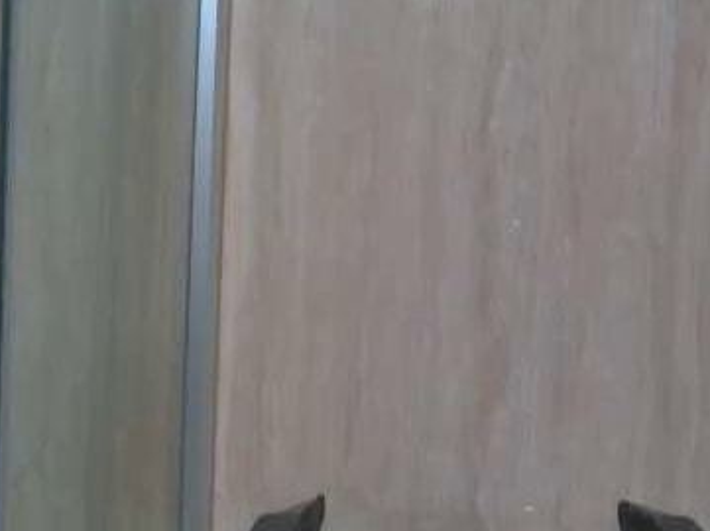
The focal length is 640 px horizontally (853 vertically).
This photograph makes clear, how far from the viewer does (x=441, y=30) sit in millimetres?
856

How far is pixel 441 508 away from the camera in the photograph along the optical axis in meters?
0.831

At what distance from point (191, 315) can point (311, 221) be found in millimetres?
177

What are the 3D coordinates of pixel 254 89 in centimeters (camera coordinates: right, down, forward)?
(-12.9, -17.4, 89.3)

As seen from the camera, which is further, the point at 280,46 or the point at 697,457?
the point at 280,46

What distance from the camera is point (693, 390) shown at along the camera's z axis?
0.785 m

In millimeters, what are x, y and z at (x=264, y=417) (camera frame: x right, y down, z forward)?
(-117, 154, 869)

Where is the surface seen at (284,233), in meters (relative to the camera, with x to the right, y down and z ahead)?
(-0.090, -0.030, 0.876)

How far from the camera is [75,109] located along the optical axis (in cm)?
88.2

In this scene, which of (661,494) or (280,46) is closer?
(661,494)

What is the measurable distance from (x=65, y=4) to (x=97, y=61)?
0.227ft

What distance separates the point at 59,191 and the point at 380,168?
1.318 feet

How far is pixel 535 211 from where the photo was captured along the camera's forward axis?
82.4cm

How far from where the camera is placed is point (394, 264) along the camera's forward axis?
0.851m

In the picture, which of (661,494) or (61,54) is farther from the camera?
(61,54)

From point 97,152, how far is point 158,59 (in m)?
0.118

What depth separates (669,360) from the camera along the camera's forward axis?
791mm

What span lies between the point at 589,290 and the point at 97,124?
0.654 meters

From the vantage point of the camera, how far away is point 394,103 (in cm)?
86.1

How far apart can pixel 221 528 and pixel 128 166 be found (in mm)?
367

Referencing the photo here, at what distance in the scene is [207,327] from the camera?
0.856 m
